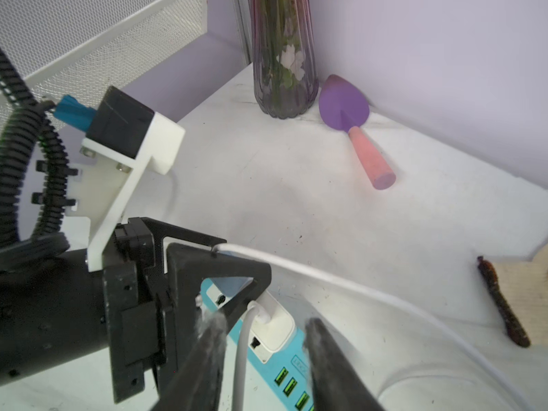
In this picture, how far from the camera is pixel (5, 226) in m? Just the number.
0.082
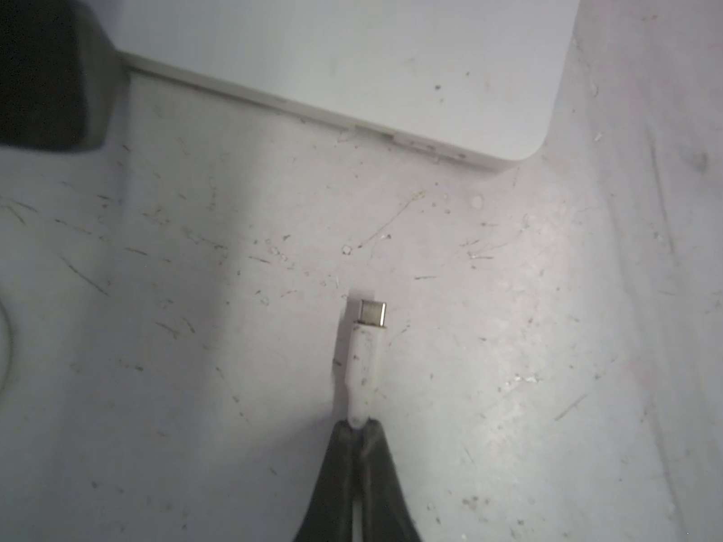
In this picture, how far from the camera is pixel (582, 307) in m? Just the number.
0.100
